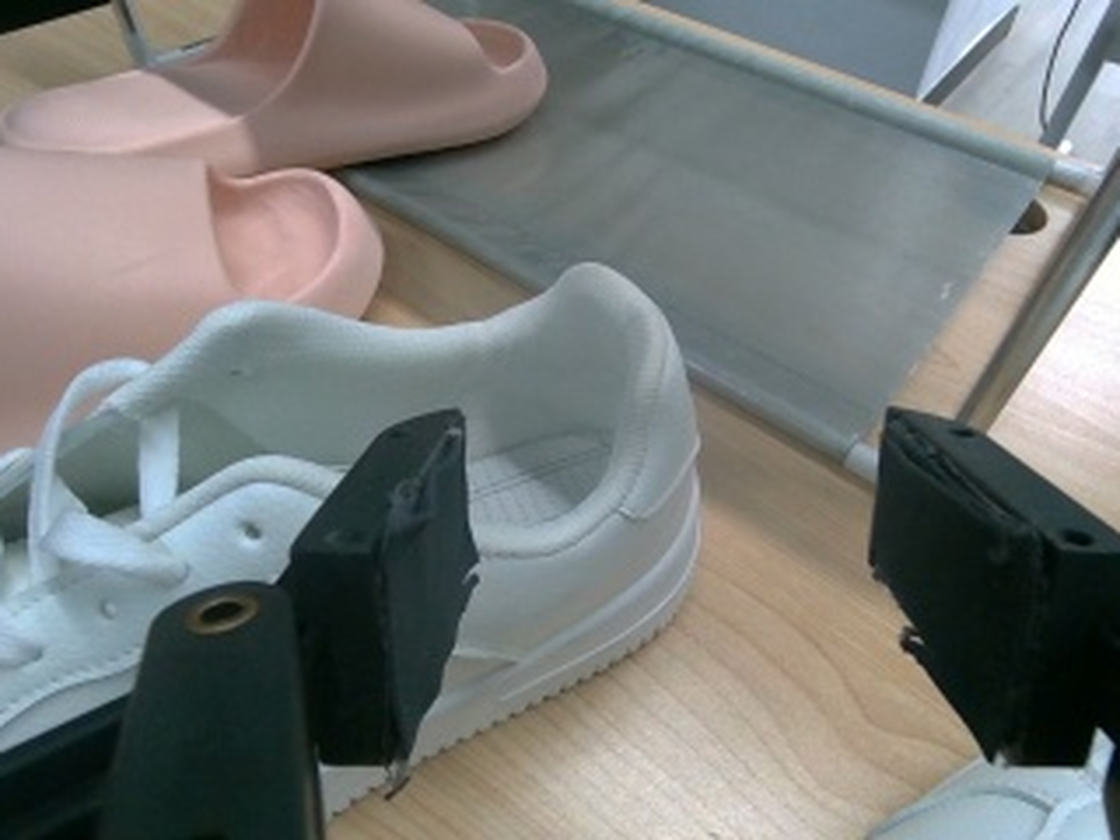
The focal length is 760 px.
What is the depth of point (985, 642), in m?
0.079
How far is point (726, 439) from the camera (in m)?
0.285
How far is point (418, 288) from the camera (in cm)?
33.2
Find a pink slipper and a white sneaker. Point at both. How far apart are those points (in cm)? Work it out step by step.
Pink slipper: at (334, 82), depth ≈ 35.5 cm
White sneaker: at (596, 544), depth ≈ 17.5 cm
Offset across the image ≈ 22.5 cm
Depth offset = 35.5 - 17.5 = 18.0 cm
Total distance = √(offset across the image² + depth offset²) = √(22.5² + 18.0²) = 28.8 cm
